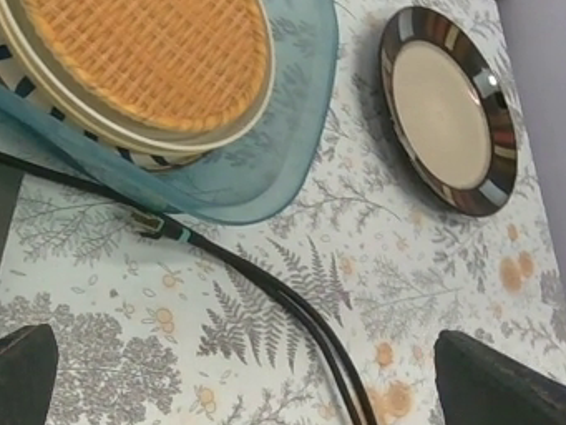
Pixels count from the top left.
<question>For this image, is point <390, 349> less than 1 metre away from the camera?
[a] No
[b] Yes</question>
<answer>[b]</answer>
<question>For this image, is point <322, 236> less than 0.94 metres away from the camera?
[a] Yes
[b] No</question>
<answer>[a]</answer>
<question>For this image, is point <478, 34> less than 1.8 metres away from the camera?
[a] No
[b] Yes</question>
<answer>[b]</answer>
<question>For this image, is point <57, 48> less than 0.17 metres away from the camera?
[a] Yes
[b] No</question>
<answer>[b]</answer>
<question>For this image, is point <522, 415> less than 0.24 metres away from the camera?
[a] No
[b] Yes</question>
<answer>[b]</answer>
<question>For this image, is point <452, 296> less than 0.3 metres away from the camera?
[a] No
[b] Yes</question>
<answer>[a]</answer>
